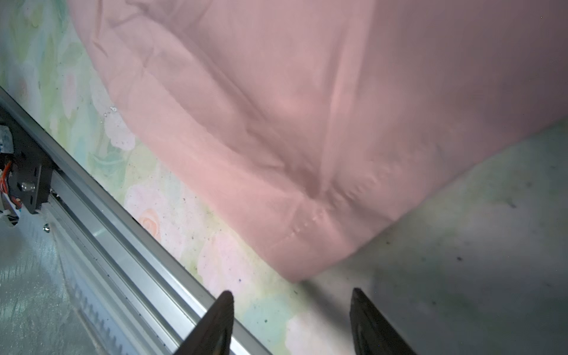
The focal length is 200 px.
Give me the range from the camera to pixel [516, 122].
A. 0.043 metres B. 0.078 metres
B. 0.078 metres
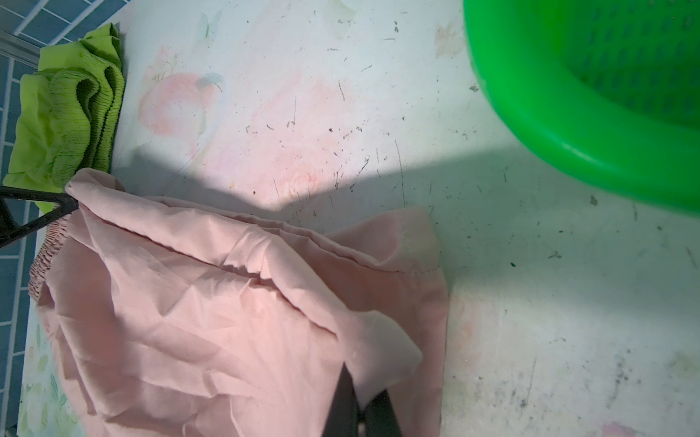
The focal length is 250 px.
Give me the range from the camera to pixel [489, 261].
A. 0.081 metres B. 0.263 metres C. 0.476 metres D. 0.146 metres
D. 0.146 metres
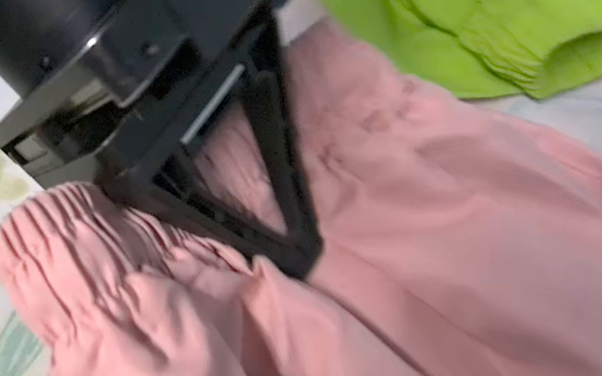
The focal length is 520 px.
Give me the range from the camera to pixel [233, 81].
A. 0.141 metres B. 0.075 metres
A. 0.141 metres
